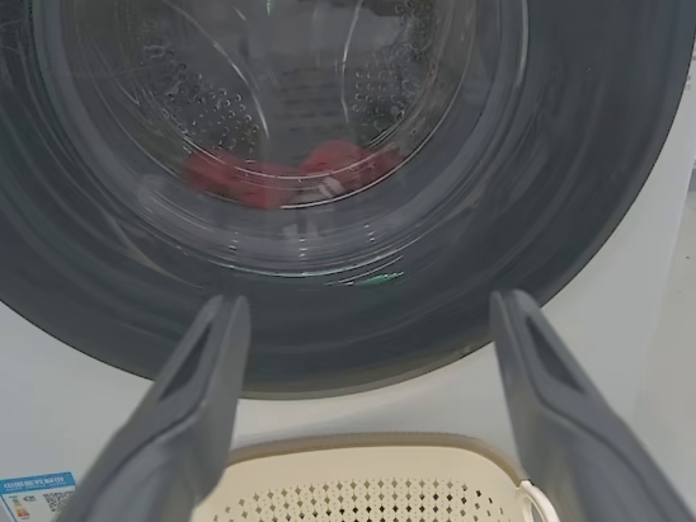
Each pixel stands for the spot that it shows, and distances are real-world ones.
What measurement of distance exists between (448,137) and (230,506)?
1.086 ft

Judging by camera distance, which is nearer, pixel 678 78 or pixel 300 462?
pixel 678 78

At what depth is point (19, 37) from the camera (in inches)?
13.02

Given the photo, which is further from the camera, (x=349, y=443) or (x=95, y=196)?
(x=349, y=443)

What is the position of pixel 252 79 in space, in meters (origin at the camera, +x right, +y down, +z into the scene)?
(-0.065, -0.123, 0.416)

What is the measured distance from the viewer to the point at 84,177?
376 mm

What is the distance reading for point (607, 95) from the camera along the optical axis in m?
0.35

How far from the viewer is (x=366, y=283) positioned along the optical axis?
407 mm

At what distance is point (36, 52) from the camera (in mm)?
339

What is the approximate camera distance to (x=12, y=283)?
366 millimetres

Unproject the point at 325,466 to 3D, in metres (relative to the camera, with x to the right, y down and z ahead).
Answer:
(-0.017, 0.164, 0.510)

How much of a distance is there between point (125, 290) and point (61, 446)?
0.17 m

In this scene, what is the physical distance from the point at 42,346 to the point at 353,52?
28.8cm

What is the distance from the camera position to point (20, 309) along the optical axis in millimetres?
378

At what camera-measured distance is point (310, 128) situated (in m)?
0.44

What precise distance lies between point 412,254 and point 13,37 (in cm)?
26.6

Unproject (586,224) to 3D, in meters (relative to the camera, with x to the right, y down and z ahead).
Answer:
(0.149, -0.022, 0.384)

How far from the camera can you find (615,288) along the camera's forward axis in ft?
1.55

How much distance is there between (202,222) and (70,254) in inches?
3.41

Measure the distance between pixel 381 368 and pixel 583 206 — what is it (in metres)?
0.17

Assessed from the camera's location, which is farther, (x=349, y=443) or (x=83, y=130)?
(x=349, y=443)
